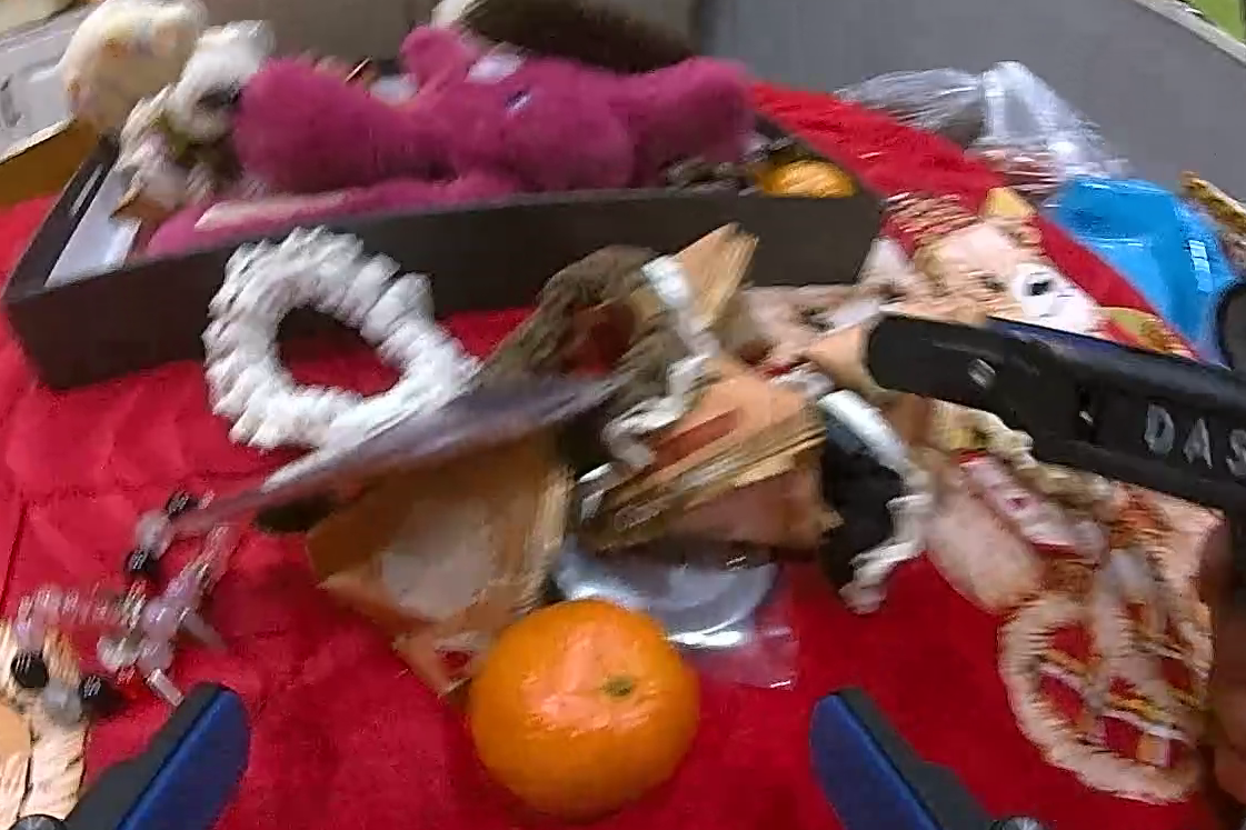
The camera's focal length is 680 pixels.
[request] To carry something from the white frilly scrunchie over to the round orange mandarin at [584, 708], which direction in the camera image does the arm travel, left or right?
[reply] right
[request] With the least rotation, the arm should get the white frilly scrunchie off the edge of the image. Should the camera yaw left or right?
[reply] right
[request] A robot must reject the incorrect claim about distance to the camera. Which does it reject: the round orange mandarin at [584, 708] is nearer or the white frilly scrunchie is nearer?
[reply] the white frilly scrunchie is nearer
